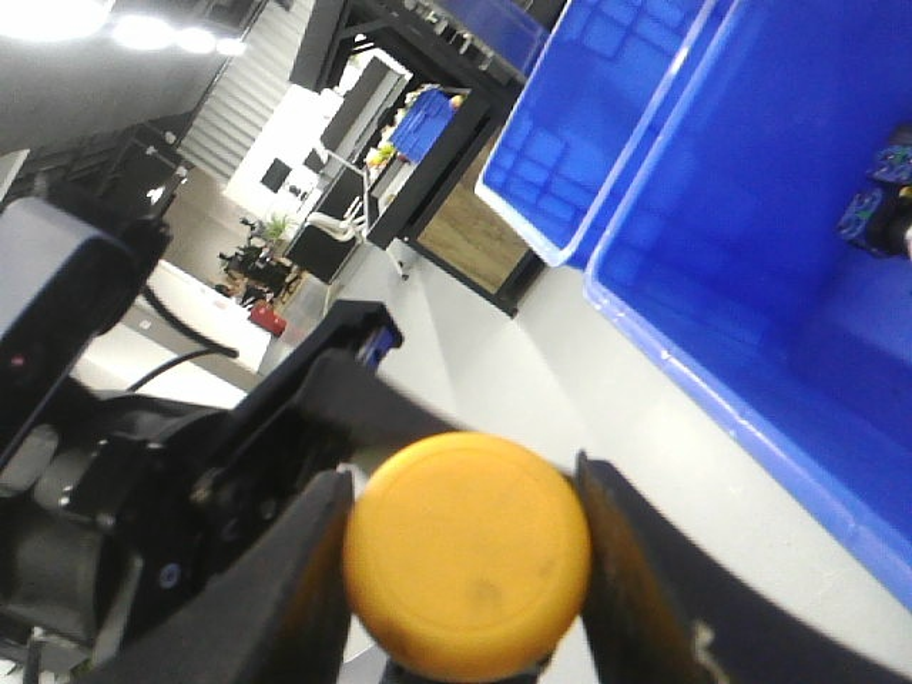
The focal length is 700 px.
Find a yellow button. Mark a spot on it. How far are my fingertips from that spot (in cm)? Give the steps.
Where the fingertips would meet: at (465, 516), depth ≈ 11.7 cm
Yellow button: at (466, 537), depth ≈ 9.9 cm
Forward = object depth - fingertip depth = 9.9 - 11.7 = -1.8 cm
Right of the fingertips ≈ 0.0 cm
Down from the fingertips ≈ -0.2 cm
Straight-line distance = √(forward² + right² + down²) = √((-1.8)² + 0.0² + (-0.2)²) = 1.8 cm
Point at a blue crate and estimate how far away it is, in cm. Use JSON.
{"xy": [723, 267], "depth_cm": 48.1}
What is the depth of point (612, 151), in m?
0.907
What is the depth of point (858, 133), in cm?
46.7
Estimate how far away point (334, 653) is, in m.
0.096
